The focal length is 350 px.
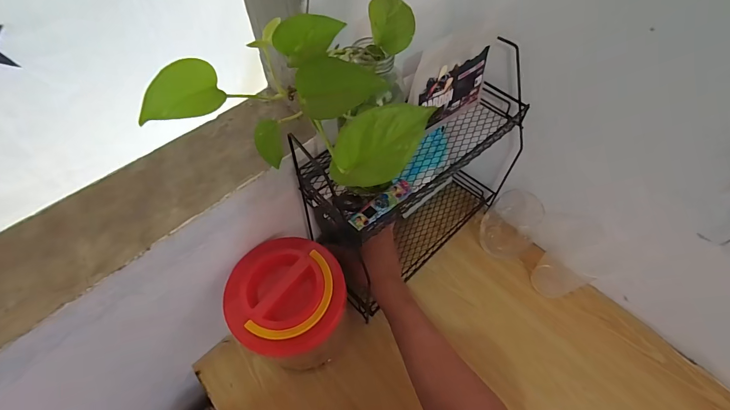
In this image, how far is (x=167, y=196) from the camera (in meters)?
0.359

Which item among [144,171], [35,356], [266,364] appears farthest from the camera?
[266,364]

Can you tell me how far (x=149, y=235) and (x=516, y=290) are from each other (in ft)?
1.737

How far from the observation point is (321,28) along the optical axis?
0.201 metres

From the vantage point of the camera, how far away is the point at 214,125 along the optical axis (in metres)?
0.424

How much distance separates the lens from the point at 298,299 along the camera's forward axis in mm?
399

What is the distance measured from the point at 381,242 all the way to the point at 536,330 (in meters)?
0.284

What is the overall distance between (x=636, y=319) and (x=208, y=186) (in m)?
0.640

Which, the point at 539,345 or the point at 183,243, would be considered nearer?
the point at 183,243

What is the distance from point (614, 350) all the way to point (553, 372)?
0.106m

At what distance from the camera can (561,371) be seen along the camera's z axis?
50.1 centimetres

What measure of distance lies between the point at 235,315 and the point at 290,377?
0.181 metres

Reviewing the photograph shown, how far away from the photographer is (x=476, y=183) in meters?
0.637

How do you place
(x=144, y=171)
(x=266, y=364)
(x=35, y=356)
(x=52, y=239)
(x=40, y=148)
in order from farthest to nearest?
(x=266, y=364)
(x=40, y=148)
(x=144, y=171)
(x=52, y=239)
(x=35, y=356)

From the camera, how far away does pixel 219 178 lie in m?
0.375

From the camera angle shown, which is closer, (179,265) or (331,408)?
(179,265)

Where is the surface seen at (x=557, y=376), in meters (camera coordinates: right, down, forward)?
(0.278, 0.247, 0.498)

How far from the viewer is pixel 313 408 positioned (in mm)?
490

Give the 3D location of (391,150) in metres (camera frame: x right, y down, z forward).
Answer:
(0.017, -0.035, 0.222)

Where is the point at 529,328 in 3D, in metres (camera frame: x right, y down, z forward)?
(0.256, 0.192, 0.536)

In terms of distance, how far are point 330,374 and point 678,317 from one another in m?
0.511

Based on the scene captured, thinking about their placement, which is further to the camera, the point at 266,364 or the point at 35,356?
the point at 266,364

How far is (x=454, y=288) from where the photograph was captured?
1.881ft
